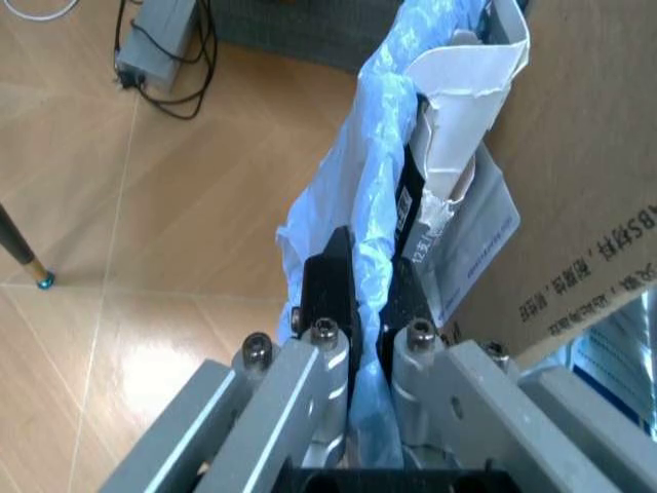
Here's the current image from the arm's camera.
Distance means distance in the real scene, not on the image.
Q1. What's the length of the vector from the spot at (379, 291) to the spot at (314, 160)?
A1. 37.4 inches.

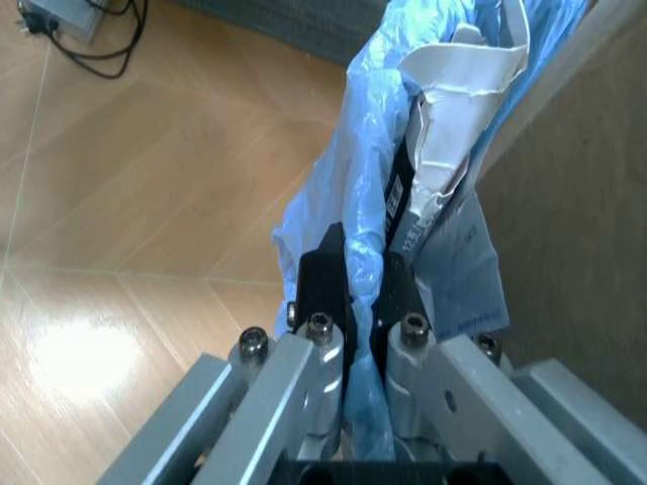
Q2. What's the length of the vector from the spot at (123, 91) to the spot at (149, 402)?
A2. 23.9 inches.

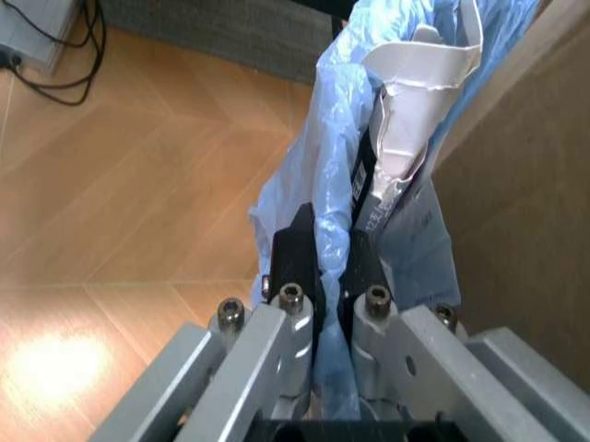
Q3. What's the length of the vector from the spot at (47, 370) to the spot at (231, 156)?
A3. 25.6 inches.

